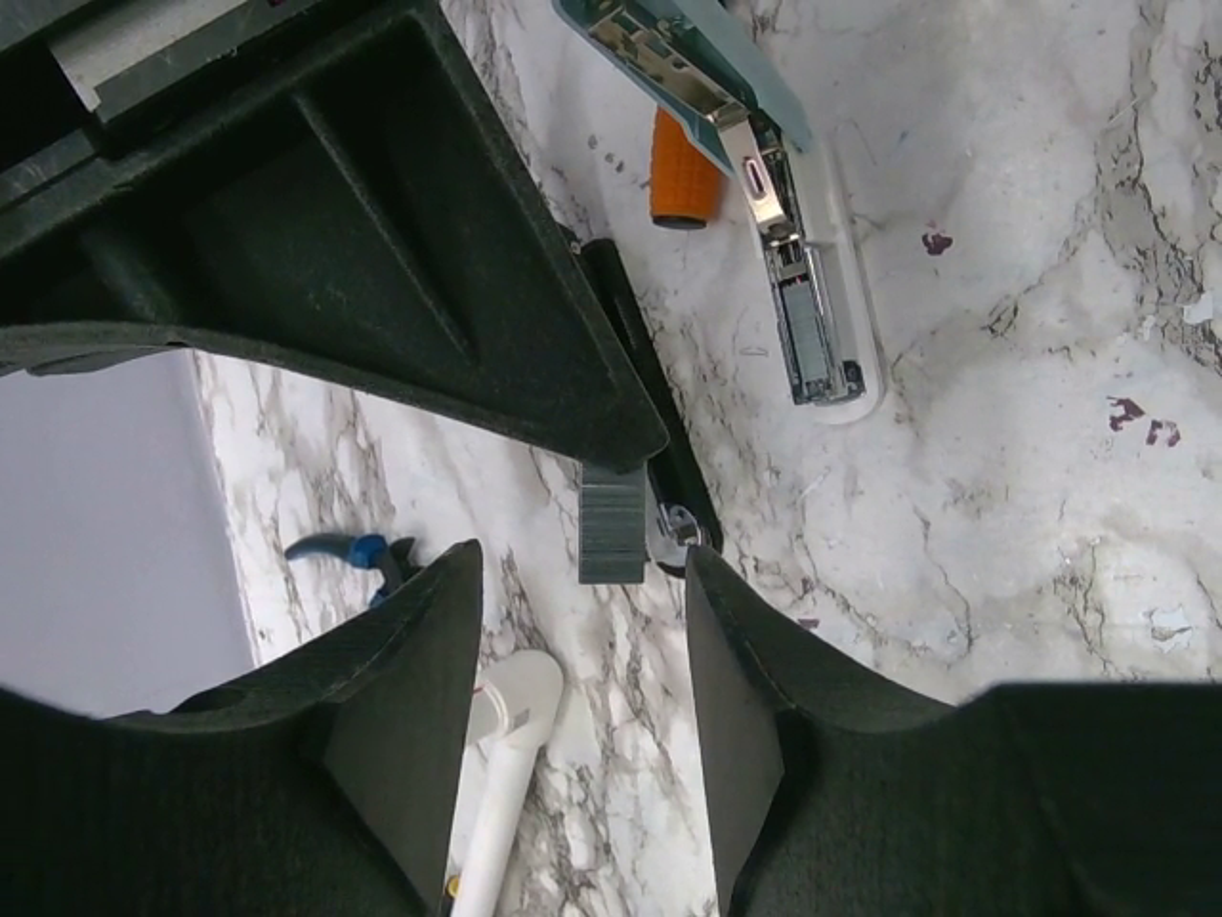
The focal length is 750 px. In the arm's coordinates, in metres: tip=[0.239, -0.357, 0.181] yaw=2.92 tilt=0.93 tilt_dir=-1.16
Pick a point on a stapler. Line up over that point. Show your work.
Stapler: at (680, 48)
Going straight down, the gripper lands at: (583, 562)
Gap right in the image ~ -0.031 m (measured parallel to the ground, though from here the point appears right of the landing spot)
Gap up in the image ~ 0.123 m
Image right, in the arm's axes = (cos(yaw), sin(yaw)) = (cos(2.92), sin(2.92)) = (-0.976, 0.220)
Image up, in the arm's axes = (-sin(yaw), cos(yaw)) = (-0.220, -0.976)
Move = gap right * image right + gap up * image up = -0.031 * (-0.976, 0.220) + 0.123 * (-0.220, -0.976) = (0.003, -0.127) m
Target = tip + move = (0.239, -0.357) + (0.003, -0.127) = (0.242, -0.484) m
Length of the move = sqrt(0.003**2 + (-0.127)**2) = 0.127 m
Lined up before moving (within 0.02 m)? 0.127 >= 0.02, so no
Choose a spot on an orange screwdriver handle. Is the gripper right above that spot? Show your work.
Orange screwdriver handle: at (684, 182)
Going straight down, the gripper lands at: (583, 562)
Gap right in the image ~ -0.066 m (measured parallel to the ground, though from here the point appears right of the landing spot)
Gap up in the image ~ 0.101 m
Image right, in the arm's axes = (cos(yaw), sin(yaw)) = (cos(2.92), sin(2.92)) = (-0.976, 0.220)
Image up, in the arm's axes = (-sin(yaw), cos(yaw)) = (-0.220, -0.976)
Move = gap right * image right + gap up * image up = -0.066 * (-0.976, 0.220) + 0.101 * (-0.220, -0.976) = (0.042, -0.113) m
Target = tip + move = (0.239, -0.357) + (0.042, -0.113) = (0.281, -0.470) m
Length of the move = sqrt(0.042**2 + (-0.113)**2) = 0.121 m
Lined up (within 0.02 m)? 0.121 >= 0.02, so no
